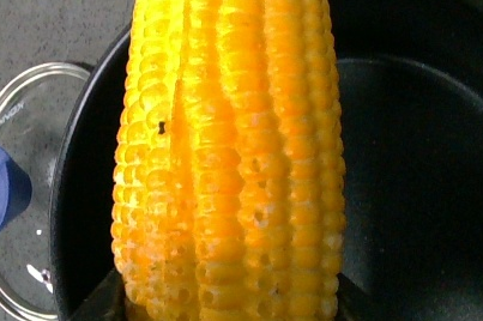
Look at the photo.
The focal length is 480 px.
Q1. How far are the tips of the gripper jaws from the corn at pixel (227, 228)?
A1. My estimate: 2.4 centimetres.

